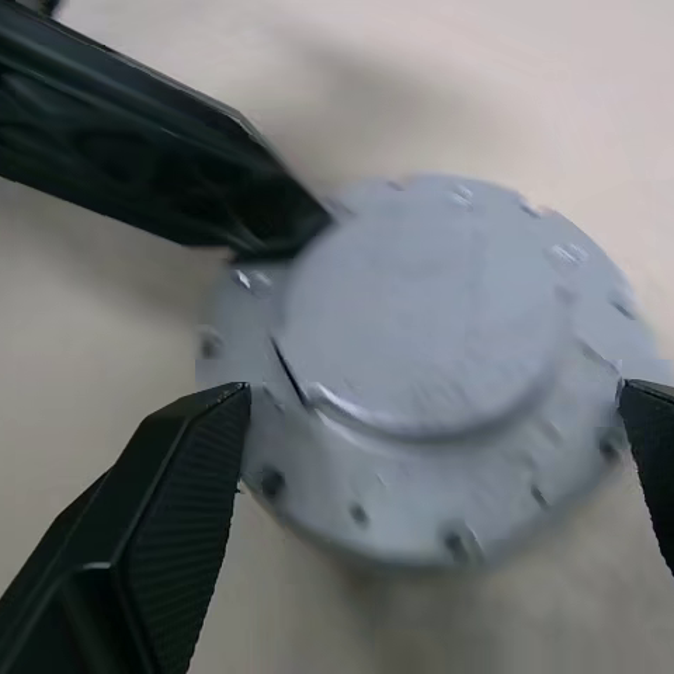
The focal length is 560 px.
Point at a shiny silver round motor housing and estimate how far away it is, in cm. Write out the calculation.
Location: (438, 354)
Endpoints: (329, 228), (536, 529)
Size in the image = √((536 - 329)² + (529 - 228)²) = 365 px
True size ≈ 7.4 cm
Distance = focal length · true size / size in the image = 560 · 7.4 / 365 = 11.4 cm
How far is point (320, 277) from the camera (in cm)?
11.7
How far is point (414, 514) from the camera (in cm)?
9.2
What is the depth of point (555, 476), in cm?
9.3
